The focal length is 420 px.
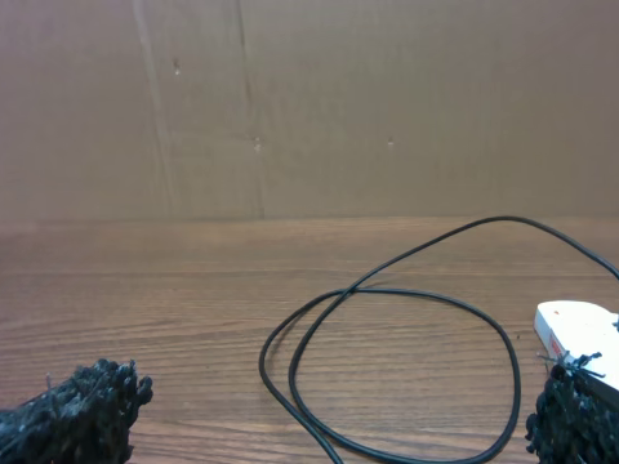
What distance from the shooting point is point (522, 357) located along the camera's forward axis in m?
0.34

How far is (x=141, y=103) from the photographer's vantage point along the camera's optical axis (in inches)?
24.15

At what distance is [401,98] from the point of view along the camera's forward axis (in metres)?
0.55

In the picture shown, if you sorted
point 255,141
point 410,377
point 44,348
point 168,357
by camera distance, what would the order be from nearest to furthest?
point 410,377
point 168,357
point 44,348
point 255,141

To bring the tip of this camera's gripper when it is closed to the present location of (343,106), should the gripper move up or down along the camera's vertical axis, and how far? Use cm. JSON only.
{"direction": "up", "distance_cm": 20.6}

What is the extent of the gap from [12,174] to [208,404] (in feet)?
1.90

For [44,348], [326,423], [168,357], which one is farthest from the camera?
[44,348]

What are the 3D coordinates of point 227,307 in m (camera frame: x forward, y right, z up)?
(0.448, -0.085, -0.079)

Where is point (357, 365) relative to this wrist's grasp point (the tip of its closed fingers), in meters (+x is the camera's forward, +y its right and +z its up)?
(0.257, 0.034, -0.078)

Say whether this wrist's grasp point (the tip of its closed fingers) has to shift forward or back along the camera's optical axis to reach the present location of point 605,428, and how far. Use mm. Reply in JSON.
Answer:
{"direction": "back", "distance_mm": 24}

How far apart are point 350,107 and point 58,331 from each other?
1.405 feet

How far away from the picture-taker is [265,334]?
402 millimetres

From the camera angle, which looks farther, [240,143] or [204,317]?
[240,143]

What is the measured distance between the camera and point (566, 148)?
0.54m

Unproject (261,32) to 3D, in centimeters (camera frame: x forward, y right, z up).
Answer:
(54.6, -6.2, 25.8)

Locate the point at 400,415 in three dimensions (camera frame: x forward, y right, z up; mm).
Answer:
(301, 67, -134)

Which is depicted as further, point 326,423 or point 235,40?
point 235,40

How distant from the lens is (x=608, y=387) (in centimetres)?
7.5

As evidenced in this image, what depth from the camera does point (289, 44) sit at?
0.55 meters

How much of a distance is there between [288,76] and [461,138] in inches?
9.80

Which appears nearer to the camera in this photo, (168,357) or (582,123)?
(168,357)

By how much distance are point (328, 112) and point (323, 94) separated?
0.081 feet

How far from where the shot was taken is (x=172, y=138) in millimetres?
628

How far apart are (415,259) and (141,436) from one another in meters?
0.33

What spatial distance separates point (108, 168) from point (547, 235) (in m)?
0.64

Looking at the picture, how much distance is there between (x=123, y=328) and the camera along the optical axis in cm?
43.5

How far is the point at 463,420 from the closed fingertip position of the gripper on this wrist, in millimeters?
242
